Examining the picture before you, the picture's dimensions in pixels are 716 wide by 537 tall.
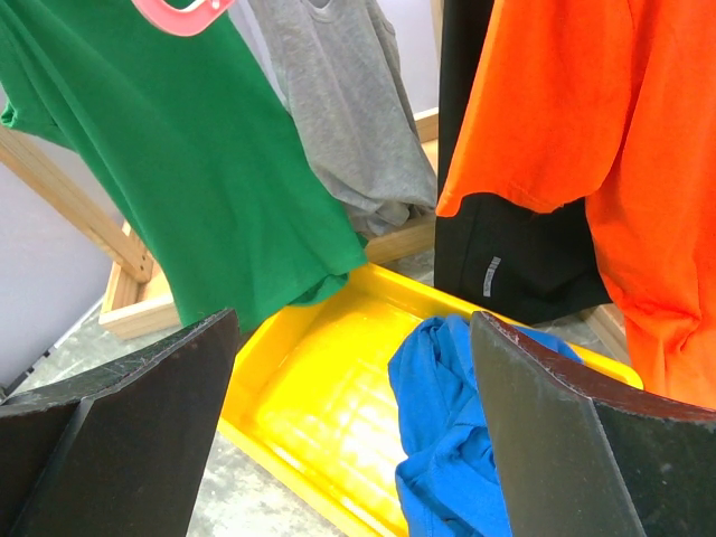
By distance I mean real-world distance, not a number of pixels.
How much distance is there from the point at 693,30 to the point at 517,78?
104mm

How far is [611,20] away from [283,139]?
0.302 m

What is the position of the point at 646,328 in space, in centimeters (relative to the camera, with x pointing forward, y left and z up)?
(39.8, -25.5, -5.7)

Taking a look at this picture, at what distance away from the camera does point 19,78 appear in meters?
0.335

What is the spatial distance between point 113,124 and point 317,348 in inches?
12.70

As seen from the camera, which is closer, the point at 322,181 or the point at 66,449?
the point at 66,449

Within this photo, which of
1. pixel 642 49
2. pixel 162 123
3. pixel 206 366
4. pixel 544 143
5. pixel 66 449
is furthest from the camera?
pixel 162 123

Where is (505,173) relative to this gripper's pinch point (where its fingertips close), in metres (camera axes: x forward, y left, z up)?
(0.194, -0.114, 0.091)

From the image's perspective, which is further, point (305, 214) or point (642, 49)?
point (305, 214)

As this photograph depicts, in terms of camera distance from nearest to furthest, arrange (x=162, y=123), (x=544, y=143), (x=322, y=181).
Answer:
1. (x=544, y=143)
2. (x=162, y=123)
3. (x=322, y=181)

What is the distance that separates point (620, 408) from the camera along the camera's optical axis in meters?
0.066

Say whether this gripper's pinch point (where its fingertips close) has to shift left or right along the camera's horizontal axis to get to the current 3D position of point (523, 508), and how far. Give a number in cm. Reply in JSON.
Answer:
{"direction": "right", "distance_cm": 4.1}

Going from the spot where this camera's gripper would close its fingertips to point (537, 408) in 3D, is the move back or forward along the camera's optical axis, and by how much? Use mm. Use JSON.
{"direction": "back", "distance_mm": 58}

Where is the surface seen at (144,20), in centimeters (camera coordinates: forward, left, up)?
(35.7, 18.2, 20.2)

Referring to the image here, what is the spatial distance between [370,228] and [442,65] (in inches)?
10.20

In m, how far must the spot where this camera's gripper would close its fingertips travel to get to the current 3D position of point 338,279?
0.392

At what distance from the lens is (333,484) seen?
444 mm

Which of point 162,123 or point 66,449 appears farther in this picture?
point 162,123

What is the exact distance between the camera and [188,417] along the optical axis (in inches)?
4.35

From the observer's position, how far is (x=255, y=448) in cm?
42.8

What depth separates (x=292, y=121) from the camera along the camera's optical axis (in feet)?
1.446

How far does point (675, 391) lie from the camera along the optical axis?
36.9 centimetres

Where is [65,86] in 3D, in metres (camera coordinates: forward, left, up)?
(0.344, 0.239, 0.142)

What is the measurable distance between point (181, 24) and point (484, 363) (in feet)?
0.991

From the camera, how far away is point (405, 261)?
1.957 feet

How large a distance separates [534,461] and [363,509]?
0.387m

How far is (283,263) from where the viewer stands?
0.523m
